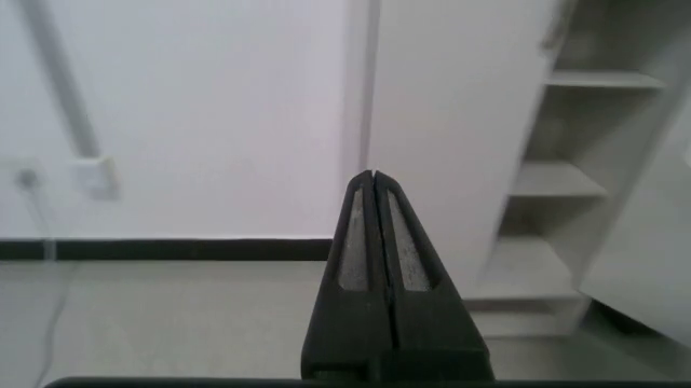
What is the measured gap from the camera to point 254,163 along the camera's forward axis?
719 millimetres

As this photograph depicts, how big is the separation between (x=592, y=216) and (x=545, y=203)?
0.14 meters

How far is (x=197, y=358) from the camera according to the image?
0.65 metres

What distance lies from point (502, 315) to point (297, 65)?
2.133 ft

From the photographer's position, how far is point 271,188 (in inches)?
29.44

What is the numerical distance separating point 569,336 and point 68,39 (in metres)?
1.10

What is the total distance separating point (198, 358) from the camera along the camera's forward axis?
65.1 cm

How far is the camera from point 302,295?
762 mm

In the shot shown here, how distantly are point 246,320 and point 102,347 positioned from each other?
0.27 m

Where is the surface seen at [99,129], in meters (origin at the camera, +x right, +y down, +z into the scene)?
(-0.465, -0.128, 0.670)

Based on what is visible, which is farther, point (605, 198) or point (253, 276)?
point (253, 276)

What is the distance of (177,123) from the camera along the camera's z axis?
26.39 inches

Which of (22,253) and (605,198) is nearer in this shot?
(605,198)

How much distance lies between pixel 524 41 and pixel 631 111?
0.955ft

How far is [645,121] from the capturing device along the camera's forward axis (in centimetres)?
52.5

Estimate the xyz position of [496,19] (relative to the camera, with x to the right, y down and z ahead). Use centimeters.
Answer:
(16.9, -19.6, 38.8)

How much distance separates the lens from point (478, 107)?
439mm

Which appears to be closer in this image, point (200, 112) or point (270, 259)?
point (200, 112)

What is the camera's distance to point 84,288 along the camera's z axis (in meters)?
0.76

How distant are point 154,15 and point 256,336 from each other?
60.3 cm

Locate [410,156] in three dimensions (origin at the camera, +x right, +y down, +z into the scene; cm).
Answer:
(8.9, -5.3, 46.7)
